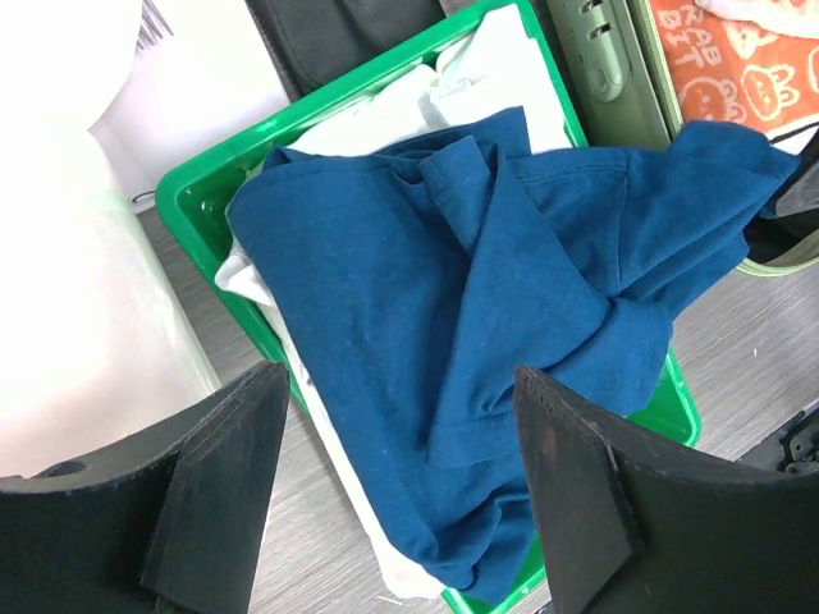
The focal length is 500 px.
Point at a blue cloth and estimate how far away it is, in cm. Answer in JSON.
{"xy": [437, 262], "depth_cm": 29.6}
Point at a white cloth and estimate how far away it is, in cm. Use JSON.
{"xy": [493, 70], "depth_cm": 29.7}
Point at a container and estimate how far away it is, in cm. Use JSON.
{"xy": [195, 192], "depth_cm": 27.3}
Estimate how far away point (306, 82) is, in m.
0.320
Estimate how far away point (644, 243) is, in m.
0.295
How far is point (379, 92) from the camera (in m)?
0.311
